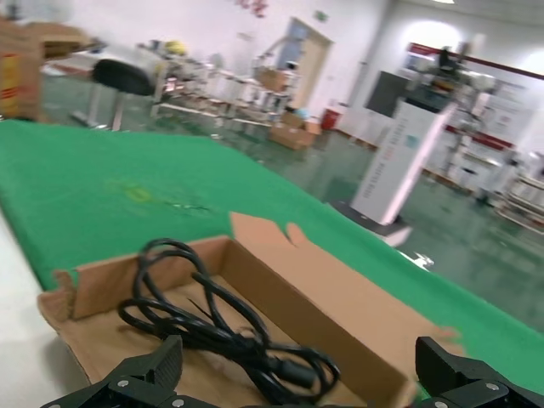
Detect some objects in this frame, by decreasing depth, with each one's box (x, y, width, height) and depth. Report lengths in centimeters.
- red bin: [321, 109, 21, 21]; 654.4 cm
- brown cardboard box: [280, 112, 25, 16]; 530.6 cm
- brown cardboard box: [269, 122, 52, 28]; 524.4 cm
- brown cardboard box: [258, 68, 29, 25]; 521.0 cm
- white robot pedestal: [332, 94, 124, 153]; 229.4 cm
- black stool: [92, 60, 62, 71]; 201.7 cm
- open cardboard box: [26, 22, 65, 38]; 142.2 cm
- brown cardboard box: [0, 17, 87, 104]; 134.6 cm
- open cardboard box: [38, 214, 405, 194]; 35.1 cm
- black cable: [118, 239, 222, 166]; 26.9 cm

